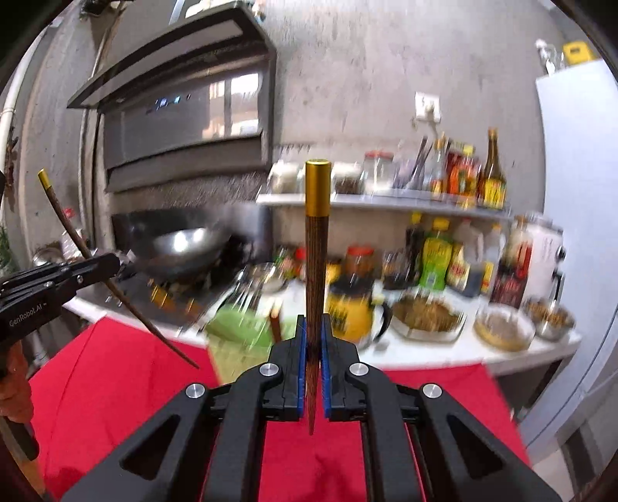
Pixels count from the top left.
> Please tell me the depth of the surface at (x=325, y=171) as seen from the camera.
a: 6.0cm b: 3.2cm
a
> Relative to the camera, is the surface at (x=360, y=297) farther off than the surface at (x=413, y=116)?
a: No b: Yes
a
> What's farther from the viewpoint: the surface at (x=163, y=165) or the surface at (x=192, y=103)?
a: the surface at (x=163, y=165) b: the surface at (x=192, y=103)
a
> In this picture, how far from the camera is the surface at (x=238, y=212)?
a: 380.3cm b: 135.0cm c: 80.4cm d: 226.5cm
c
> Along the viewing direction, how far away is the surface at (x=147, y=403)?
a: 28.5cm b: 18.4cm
a
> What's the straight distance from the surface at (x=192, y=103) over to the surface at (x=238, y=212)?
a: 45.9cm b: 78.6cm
a
